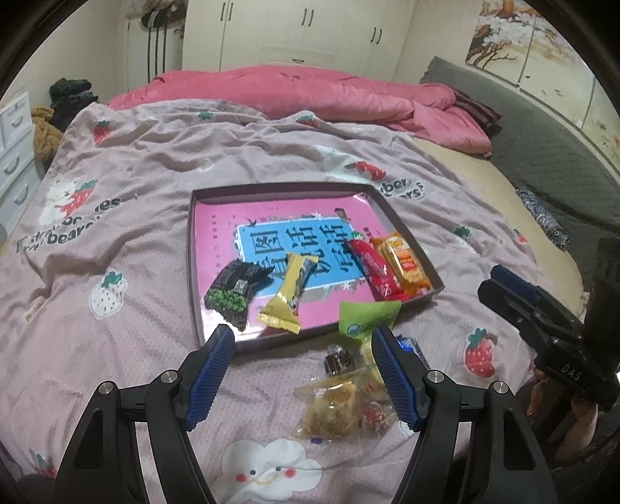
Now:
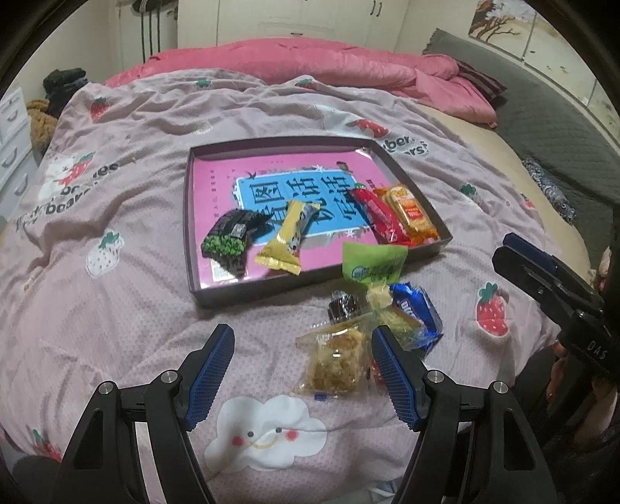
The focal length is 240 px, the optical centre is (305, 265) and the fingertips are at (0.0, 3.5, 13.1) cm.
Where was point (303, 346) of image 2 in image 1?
[301, 395]
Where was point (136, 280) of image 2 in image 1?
[142, 327]
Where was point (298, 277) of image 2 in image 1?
[297, 335]
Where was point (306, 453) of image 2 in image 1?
[303, 488]
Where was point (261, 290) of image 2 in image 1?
[262, 344]
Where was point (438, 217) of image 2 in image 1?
[431, 266]
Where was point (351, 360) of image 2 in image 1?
[345, 410]
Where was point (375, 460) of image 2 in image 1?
[366, 493]
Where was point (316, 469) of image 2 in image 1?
[311, 501]
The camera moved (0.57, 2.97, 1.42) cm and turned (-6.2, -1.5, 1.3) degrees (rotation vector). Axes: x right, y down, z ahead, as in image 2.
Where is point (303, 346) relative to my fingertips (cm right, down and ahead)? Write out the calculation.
Same point in image 1: (301, 395)
Lens distortion: too large to triangulate
Depth by eye ≈ 19.8 cm
Right of the camera ≈ -0.1 cm
Down from the camera ≈ 6.9 cm
Offset = (right, down, depth) − fingertips = (-0.1, 6.9, 19.8) − (0.0, 3.5, 13.1) = (-0.1, 3.4, 6.7) cm
Would closing now pinch that exact spot? no
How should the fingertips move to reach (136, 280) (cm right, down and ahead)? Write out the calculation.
Same point in image 1: (142, 327)
Lens distortion: too large to triangulate
Depth by eye ≈ 19.2 cm
Right of the camera ≈ -16.4 cm
Down from the camera ≈ 1.5 cm
Offset = (right, down, depth) − fingertips = (-16.4, 1.5, 19.2) − (0.0, 3.5, 13.1) = (-16.4, -2.0, 6.1) cm
Would closing now pinch that exact spot? no
